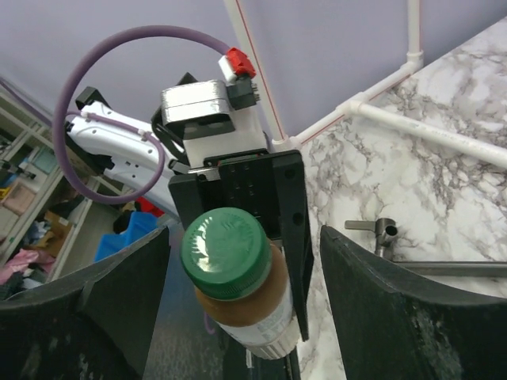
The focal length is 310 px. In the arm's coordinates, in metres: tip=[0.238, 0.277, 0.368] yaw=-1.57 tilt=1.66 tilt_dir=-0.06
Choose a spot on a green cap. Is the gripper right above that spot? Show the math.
Green cap: pixel (226, 251)
Spot straight below the gripper: (243, 232)
Gap right in the image ≈ -0.003 m
Gap up in the image ≈ -0.015 m
Image right, in the arm's axes = (cos(yaw), sin(yaw)) = (cos(-1.57), sin(-1.57)) = (0.001, -1.000)
Image up, in the arm's axes = (-sin(yaw), cos(yaw)) = (1.000, 0.001)
Move = gap right * image right + gap up * image up = -0.003 * (0.001, -1.000) + (-0.015) * (1.000, 0.001) = (-0.015, 0.003) m
Goal = tip + move = (0.238, 0.277) + (-0.015, 0.003) = (0.223, 0.280) m
Length of the move = sqrt((-0.015)^2 + 0.003^2) = 0.015 m
Lined up (within 0.02 m)? 0.015 < 0.02, so yes
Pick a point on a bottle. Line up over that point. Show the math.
Bottle: pixel (236, 268)
Spot straight below the gripper: (243, 232)
Gap right in the image ≈ 0.001 m
Gap up in the image ≈ -0.023 m
Image right, in the arm's axes = (cos(yaw), sin(yaw)) = (cos(-1.57), sin(-1.57)) = (0.001, -1.000)
Image up, in the arm's axes = (-sin(yaw), cos(yaw)) = (1.000, 0.001)
Move = gap right * image right + gap up * image up = 0.001 * (0.001, -1.000) + (-0.023) * (1.000, 0.001) = (-0.023, -0.001) m
Goal = tip + move = (0.238, 0.277) + (-0.023, -0.001) = (0.215, 0.276) m
Length of the move = sqrt((-0.023)^2 + (-0.001)^2) = 0.023 m
Lined up before moving (within 0.02 m)? 0.023 >= 0.02, so no
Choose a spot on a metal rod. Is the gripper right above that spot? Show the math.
Metal rod: pixel (426, 268)
Spot straight below the gripper: (243, 232)
Gap right in the image ≈ 0.052 m
Gap up in the image ≈ 0.134 m, ignoring height (the point only appears below the landing spot because of the viewpoint)
Image right, in the arm's axes = (cos(yaw), sin(yaw)) = (cos(-1.57), sin(-1.57)) = (0.001, -1.000)
Image up, in the arm's axes = (-sin(yaw), cos(yaw)) = (1.000, 0.001)
Move = gap right * image right + gap up * image up = 0.052 * (0.001, -1.000) + 0.134 * (1.000, 0.001) = (0.134, -0.052) m
Goal = tip + move = (0.238, 0.277) + (0.134, -0.052) = (0.372, 0.225) m
Length of the move = sqrt(0.134^2 + (-0.052)^2) = 0.144 m
Lined up (within 0.02 m)? 0.144 >= 0.02, so no
